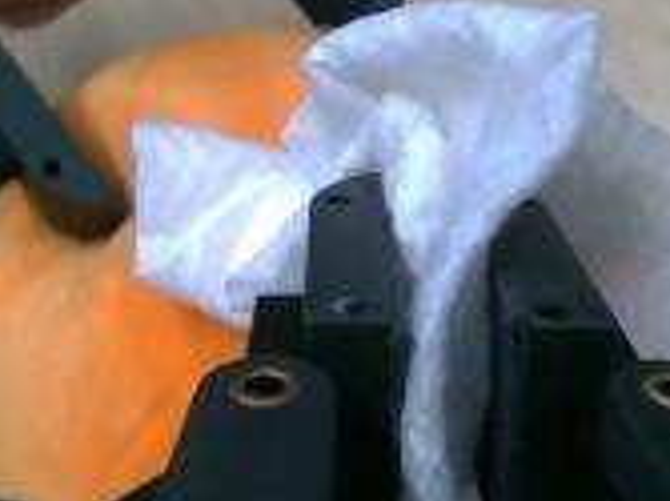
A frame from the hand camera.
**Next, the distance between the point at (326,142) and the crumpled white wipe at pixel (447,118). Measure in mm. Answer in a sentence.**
The segment joining the point at (326,142) and the crumpled white wipe at pixel (447,118) has a length of 19 mm.

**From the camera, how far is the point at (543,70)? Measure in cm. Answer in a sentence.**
Along the camera's viewing axis, the point at (543,70) is 9.1 cm out.

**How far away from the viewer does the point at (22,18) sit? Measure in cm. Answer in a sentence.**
From the viewpoint of this photo, the point at (22,18) is 22.7 cm away.

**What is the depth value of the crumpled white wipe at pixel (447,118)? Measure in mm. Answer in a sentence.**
Relative to the camera, the crumpled white wipe at pixel (447,118) sits at a depth of 97 mm.

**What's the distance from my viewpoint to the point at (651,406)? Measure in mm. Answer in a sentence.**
The estimated depth of the point at (651,406) from the camera is 66 mm.

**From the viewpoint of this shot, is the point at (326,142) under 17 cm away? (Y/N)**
Y

